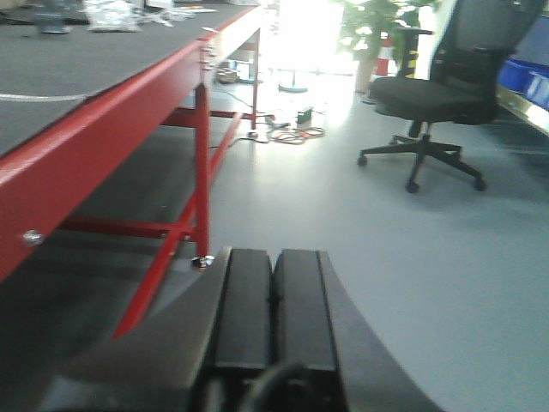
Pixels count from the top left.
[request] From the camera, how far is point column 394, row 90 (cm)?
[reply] 207.2 cm
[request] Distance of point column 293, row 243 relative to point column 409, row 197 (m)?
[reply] 0.716 m
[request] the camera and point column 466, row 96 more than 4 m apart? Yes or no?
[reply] no
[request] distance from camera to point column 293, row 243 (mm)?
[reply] 1659 mm
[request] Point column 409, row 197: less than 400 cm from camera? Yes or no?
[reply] yes
